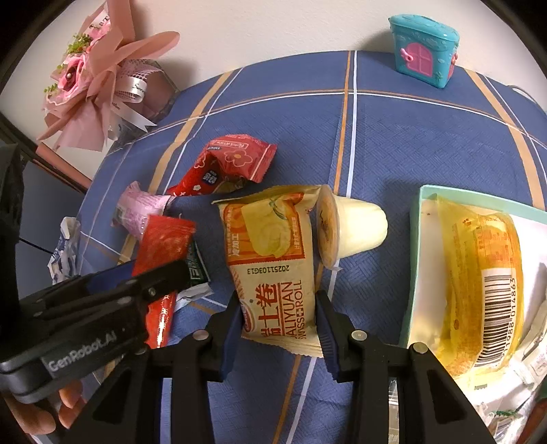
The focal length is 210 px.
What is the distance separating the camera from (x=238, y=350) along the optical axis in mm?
131

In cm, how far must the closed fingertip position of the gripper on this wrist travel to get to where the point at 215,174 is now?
10.5

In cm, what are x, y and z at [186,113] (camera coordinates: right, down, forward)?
(-15.3, -21.3, 28.3)

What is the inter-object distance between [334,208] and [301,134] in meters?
0.106

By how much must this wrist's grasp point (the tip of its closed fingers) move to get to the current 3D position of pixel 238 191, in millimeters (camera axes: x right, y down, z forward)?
(-34, -79, 46)

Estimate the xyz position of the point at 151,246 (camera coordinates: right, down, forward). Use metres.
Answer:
(-0.094, 0.005, 0.138)

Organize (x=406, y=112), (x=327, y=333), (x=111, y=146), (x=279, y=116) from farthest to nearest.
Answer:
1. (x=111, y=146)
2. (x=279, y=116)
3. (x=406, y=112)
4. (x=327, y=333)

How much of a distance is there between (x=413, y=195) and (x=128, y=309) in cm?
17.2

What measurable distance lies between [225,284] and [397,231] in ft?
0.415

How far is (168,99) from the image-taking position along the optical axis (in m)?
0.328

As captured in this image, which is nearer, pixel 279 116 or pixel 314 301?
pixel 314 301

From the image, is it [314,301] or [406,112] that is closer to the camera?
[314,301]

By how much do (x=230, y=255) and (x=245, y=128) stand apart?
16.0cm

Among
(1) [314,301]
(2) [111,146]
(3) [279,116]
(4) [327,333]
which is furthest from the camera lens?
(2) [111,146]

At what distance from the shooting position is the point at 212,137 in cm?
22.0

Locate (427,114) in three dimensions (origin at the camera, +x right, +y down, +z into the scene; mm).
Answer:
(144, -120, 135)

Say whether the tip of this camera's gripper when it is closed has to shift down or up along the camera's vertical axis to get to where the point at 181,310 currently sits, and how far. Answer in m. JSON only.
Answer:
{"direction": "down", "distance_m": 0.023}

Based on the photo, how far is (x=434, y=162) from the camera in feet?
0.399

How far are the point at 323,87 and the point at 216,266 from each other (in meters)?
0.220

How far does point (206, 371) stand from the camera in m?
0.062

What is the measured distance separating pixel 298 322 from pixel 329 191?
0.070 meters

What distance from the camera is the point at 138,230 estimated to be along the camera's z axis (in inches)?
6.88

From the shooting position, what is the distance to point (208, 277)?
0.513 ft

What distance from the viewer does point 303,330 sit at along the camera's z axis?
102mm

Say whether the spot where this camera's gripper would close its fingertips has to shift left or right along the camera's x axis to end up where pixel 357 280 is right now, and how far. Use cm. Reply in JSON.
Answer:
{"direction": "right", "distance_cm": 4.8}

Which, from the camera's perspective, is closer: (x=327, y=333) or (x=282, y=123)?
(x=327, y=333)

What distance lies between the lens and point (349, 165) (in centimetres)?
14.7
